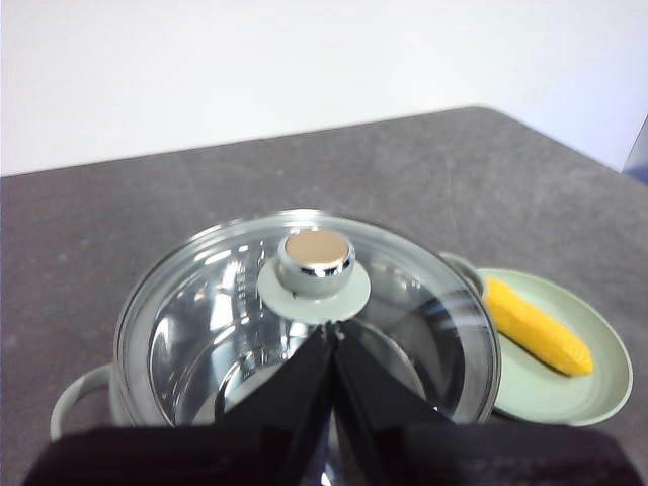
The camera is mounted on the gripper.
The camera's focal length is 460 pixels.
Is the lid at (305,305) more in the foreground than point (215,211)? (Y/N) Y
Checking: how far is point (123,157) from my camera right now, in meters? Close to 0.732 meters.
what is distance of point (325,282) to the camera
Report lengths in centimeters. Point (325,282) sits about 26.0 centimeters away.
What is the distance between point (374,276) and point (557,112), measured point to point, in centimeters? 103.6 centimeters or so.
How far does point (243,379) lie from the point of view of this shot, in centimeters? 33.0 centimeters, roughly.
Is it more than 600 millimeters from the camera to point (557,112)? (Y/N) Y
